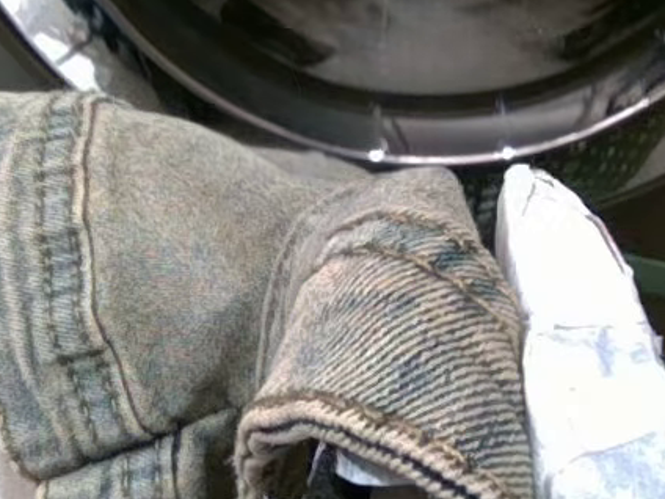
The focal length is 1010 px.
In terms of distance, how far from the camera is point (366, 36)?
590 millimetres

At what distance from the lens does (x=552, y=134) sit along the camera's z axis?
600mm

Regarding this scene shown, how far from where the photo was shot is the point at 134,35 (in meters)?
0.568

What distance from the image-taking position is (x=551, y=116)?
60.5cm

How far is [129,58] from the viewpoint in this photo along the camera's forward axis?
588 mm

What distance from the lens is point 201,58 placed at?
59.3 centimetres

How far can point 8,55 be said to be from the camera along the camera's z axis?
599 millimetres

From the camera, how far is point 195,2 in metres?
0.578

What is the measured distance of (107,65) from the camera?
1.942ft
